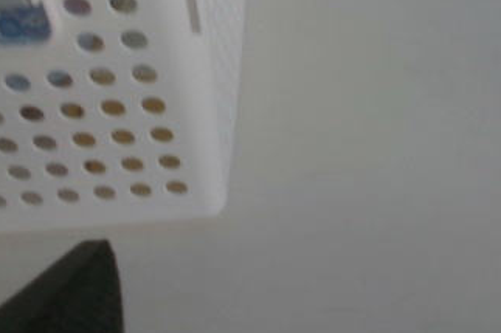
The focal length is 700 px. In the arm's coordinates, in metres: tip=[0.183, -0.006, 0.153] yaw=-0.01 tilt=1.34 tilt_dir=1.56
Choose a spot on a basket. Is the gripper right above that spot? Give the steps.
Basket: pixel (115, 116)
Spot straight below the gripper: below the picture
Gap right in the picture: about -0.082 m
Gap up in the picture: about 0.139 m
Picture right, in the arm's axes = (cos(yaw), sin(yaw)) = (cos(-0.01), sin(-0.01)) = (1.000, -0.010)
Picture up, in the arm's axes = (-sin(yaw), cos(yaw)) = (0.010, 1.000)
Move = gap right * picture right + gap up * picture up = -0.082 * (1.000, -0.010) + 0.139 * (0.010, 1.000) = (-0.081, 0.140) m
Goal = tip + move = (0.183, -0.006) + (-0.081, 0.140) = (0.102, 0.134) m
Length of the move = sqrt((-0.081)^2 + 0.140^2) = 0.162 m
Lined up (within 0.02 m)? 0.162 >= 0.02, so no
